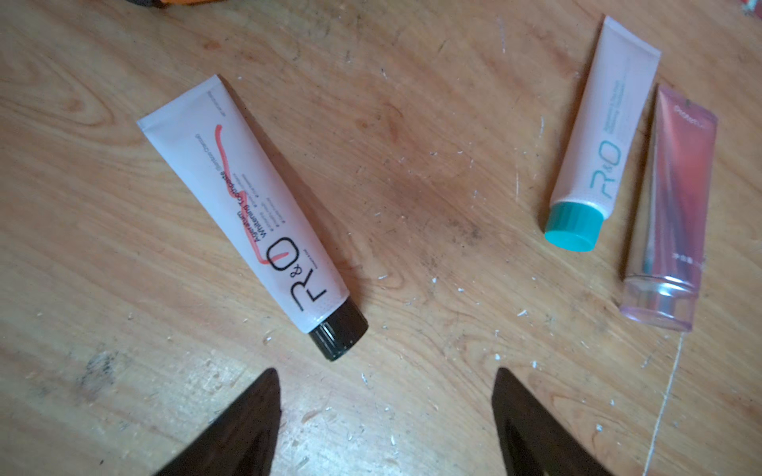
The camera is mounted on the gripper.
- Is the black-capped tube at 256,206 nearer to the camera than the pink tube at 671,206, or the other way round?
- The black-capped tube.
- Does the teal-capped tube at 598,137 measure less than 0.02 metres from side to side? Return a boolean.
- False
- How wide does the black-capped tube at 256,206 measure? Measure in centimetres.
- Roughly 3.8 centimetres.
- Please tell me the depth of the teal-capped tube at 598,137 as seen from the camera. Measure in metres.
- Roughly 0.169 metres.
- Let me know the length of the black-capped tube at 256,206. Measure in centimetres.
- Roughly 16.0 centimetres.
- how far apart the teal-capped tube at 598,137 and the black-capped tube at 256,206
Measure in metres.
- Roughly 0.209 metres.
